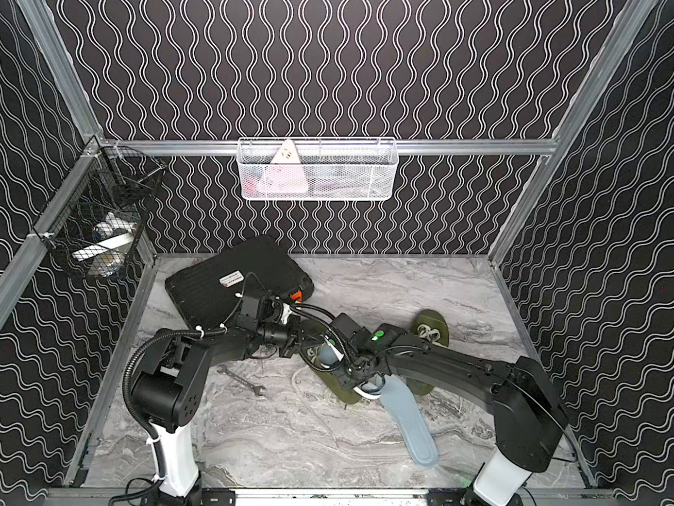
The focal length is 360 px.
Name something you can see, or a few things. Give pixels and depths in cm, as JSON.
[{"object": "silver combination wrench", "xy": [257, 388], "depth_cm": 92.7}]
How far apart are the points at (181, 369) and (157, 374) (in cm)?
4.6
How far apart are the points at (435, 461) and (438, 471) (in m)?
0.02
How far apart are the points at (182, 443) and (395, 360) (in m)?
0.38
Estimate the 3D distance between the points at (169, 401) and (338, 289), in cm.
72.7
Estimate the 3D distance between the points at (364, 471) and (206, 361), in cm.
49.2
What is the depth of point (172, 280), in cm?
106.7
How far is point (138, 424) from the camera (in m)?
0.52
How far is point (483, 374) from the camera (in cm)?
50.0
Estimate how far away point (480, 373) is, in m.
0.50
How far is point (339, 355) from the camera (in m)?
0.70
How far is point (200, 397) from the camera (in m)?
0.56
